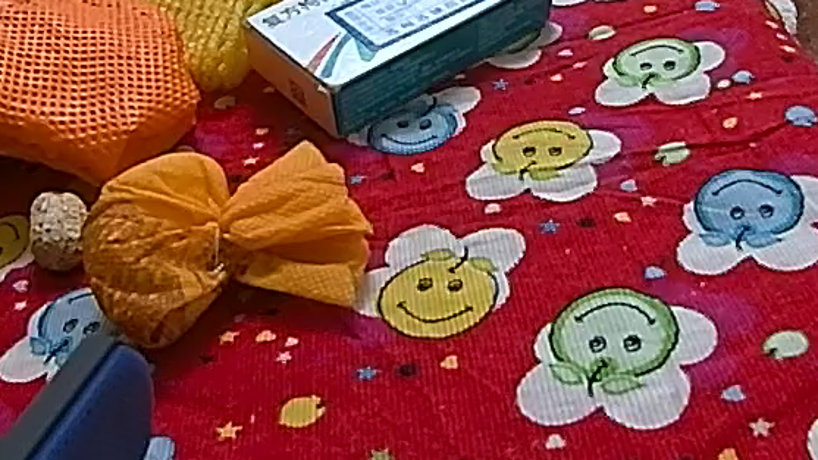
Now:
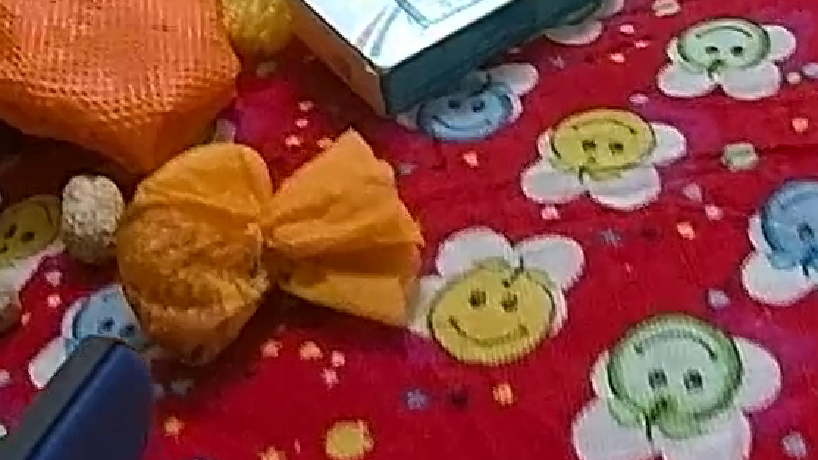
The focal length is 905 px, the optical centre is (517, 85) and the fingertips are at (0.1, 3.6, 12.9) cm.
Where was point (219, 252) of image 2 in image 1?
[179, 243]
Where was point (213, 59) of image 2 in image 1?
[174, 86]
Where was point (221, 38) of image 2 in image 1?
[181, 70]
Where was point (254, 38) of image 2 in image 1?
[213, 71]
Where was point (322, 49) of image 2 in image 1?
[277, 77]
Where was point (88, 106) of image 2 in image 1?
[57, 125]
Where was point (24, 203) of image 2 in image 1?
out of view
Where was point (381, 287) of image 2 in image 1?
[331, 273]
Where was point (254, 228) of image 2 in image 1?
[212, 225]
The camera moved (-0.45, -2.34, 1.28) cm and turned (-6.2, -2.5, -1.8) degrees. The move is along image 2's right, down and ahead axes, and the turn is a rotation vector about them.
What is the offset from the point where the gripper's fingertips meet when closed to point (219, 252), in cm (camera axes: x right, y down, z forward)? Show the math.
In image 1: (179, 243)
Lens distortion: noticeable, but triangulation still works here
Corrected for the turn = (179, 243) rotated by (6.2, 2.5, 1.8) degrees = (224, 132)
Disparity in y = 132 − 252 = -120 px
Pixels from centre = 132 − 85 = 47 px
Depth = (focal length × move down − pixels from centre × move ahead) ÷ disparity = (905 × (-2.34) − 47 × 1.28) ÷ (-120) = (-2117.7 − 60.16) ÷ (-120) = -2177.86 ÷ (-120) = 18.1 cm
Right of the camera ≈ -6.3 cm
Down from the camera ≈ 3.5 cm
From the fingertips = (right, down, depth) − fingertips = (-6.3, 3.5, 18.1) − (0.1, 3.6, 12.9) = (-6.4, -0.1, 5.2) cm
Between the fingers? no
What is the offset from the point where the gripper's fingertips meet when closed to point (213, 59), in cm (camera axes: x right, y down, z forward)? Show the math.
In image 1: (174, 86)
Lens distortion: noticeable, but triangulation still works here
Corrected for the turn = (174, 86) rotated by (6.2, 2.5, 1.8) degrees = (218, -22)
Disparity in y = -22 − 59 = -81 px
Pixels from centre = -22 − 85 = -107 px
Depth = (focal length × move down − pixels from centre × move ahead) ÷ disparity = (905 × (-2.34) − (-107) × 1.28) ÷ (-81) = (-2117.7 − (-136.96)) ÷ (-81) = -1980.74 ÷ (-81) = 24.5 cm
Right of the camera ≈ -8.5 cm
Down from the camera ≈ -0.7 cm
From the fingertips = (right, down, depth) − fingertips = (-8.5, -0.7, 24.5) − (0.1, 3.6, 12.9) = (-8.6, -4.3, 11.6) cm
Between the fingers? no
